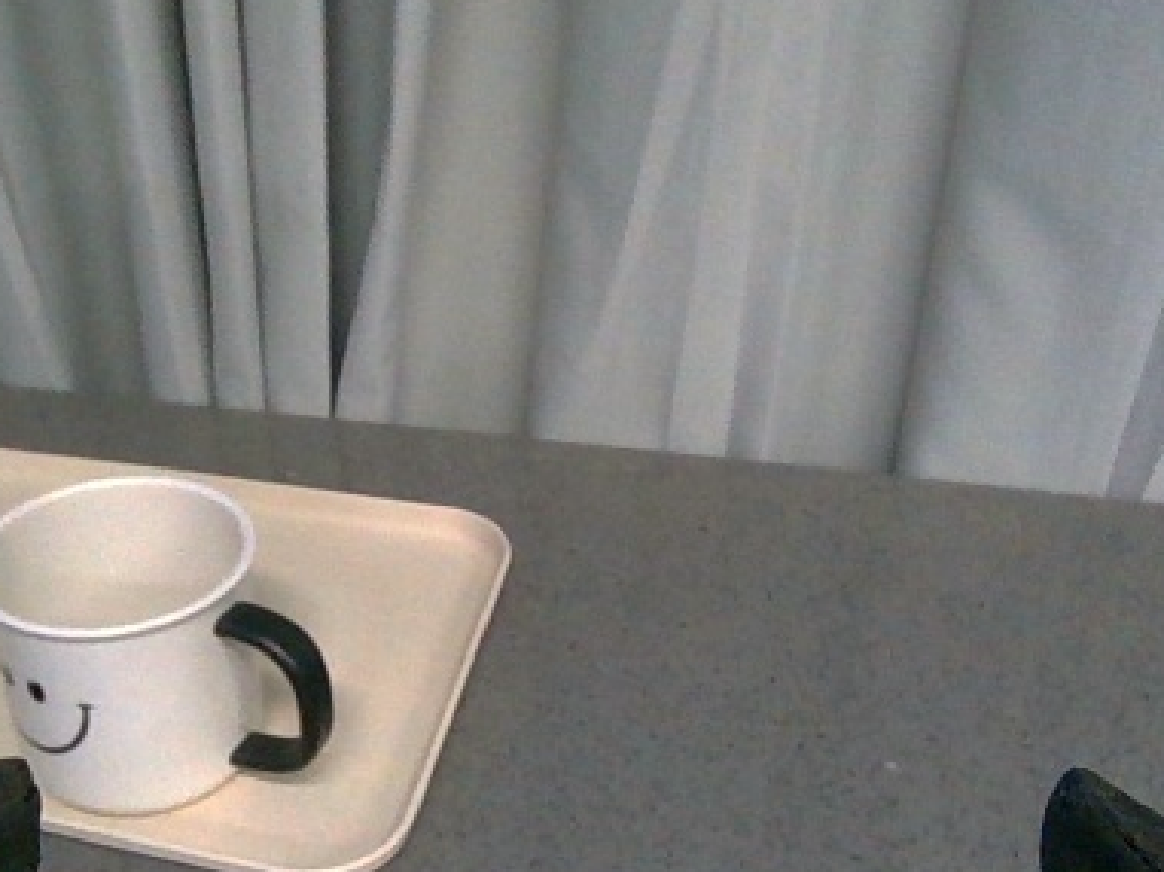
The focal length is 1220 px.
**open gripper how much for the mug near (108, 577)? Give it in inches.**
Approximately 3.5 in.

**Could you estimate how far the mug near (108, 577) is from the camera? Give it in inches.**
The mug near (108, 577) sits about 18.4 in away.

